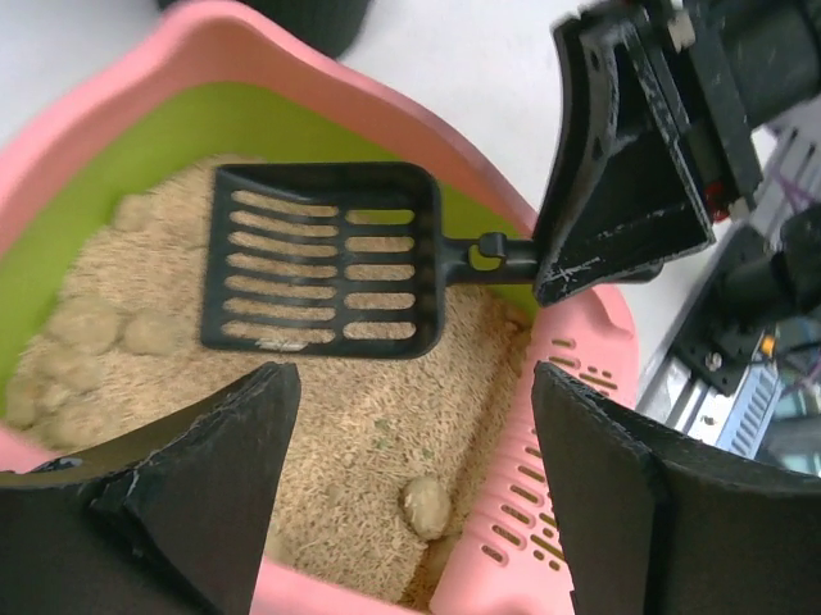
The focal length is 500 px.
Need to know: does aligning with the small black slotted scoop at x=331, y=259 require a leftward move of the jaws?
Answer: Yes.
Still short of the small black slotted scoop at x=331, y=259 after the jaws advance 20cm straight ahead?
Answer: No.
